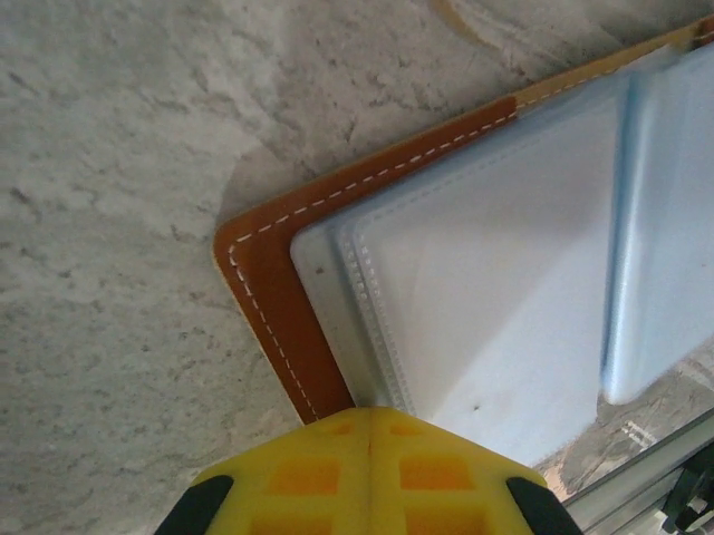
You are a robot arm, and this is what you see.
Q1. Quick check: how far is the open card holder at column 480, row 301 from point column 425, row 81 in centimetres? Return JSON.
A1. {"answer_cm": 4.2}

